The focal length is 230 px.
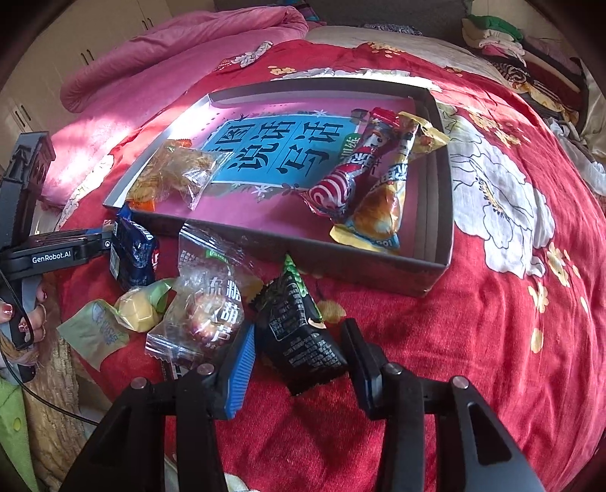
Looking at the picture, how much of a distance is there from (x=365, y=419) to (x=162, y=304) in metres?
0.145

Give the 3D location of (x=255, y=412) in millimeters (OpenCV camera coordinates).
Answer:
(-24, 80, 107)

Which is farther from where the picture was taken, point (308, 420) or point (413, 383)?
point (308, 420)

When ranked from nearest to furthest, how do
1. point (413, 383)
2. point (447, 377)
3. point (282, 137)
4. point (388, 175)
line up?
point (413, 383) → point (447, 377) → point (388, 175) → point (282, 137)

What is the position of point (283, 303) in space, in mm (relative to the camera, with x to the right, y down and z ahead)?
(-7, 16, 97)

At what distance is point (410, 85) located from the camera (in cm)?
17.5

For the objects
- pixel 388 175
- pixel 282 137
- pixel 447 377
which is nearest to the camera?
pixel 447 377

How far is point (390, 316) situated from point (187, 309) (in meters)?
0.107

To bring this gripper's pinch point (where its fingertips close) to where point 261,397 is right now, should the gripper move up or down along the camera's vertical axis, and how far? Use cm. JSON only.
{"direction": "down", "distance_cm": 3.6}

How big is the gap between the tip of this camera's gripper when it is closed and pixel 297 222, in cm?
6.7

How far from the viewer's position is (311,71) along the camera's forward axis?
307 millimetres

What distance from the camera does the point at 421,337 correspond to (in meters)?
0.101

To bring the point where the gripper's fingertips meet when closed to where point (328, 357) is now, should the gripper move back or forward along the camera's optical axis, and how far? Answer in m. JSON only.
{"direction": "back", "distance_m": 0.046}

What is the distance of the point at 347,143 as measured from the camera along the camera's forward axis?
179 mm

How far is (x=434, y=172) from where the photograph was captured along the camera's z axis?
0.133m

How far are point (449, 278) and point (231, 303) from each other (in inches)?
4.75

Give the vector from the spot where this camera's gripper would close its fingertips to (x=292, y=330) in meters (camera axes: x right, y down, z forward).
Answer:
(-0.004, -0.010, -0.038)

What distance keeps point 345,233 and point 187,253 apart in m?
0.091

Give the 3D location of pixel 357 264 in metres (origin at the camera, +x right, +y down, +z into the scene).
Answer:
(0.027, 0.000, 0.109)

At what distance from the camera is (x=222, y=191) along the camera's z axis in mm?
178

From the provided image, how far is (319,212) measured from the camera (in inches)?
4.96

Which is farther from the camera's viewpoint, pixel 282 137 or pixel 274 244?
pixel 282 137

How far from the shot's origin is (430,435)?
7.9cm

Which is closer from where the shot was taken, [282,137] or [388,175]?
[388,175]

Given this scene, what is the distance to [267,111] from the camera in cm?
23.7

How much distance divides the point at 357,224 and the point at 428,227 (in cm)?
4.6
